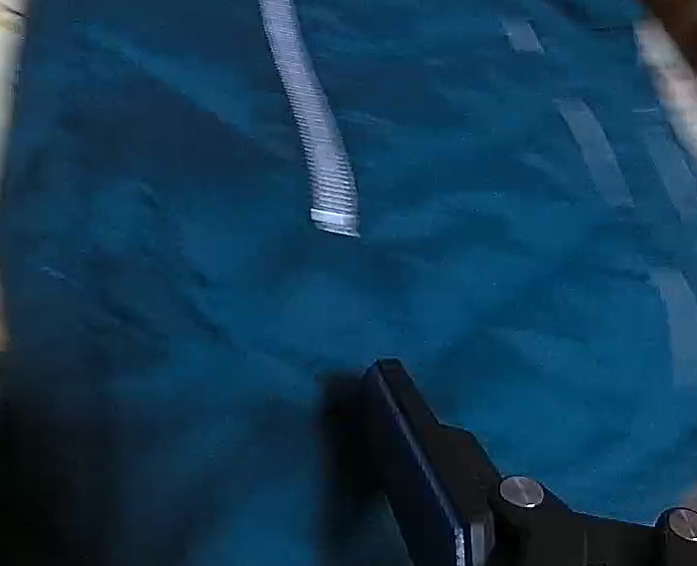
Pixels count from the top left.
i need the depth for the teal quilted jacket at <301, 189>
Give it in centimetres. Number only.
16.5
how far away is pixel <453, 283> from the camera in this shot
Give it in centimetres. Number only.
17.7
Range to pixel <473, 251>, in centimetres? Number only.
19.0
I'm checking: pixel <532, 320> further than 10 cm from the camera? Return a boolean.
true
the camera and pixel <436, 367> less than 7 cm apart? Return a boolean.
false
